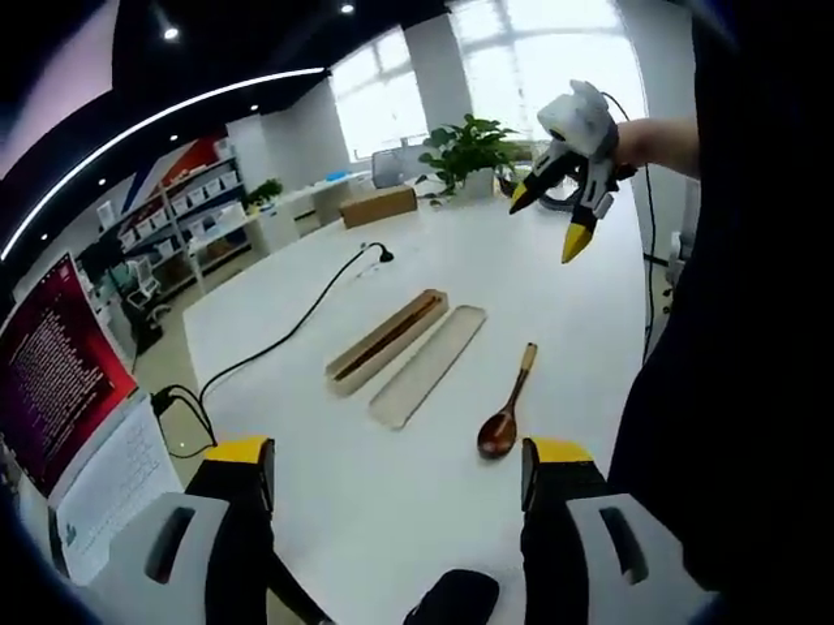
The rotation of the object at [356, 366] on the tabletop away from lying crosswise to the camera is 47°.
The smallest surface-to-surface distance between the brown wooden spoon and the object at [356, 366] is 5.9 in.
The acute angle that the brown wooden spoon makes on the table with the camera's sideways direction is 54°.
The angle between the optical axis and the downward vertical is 55°.
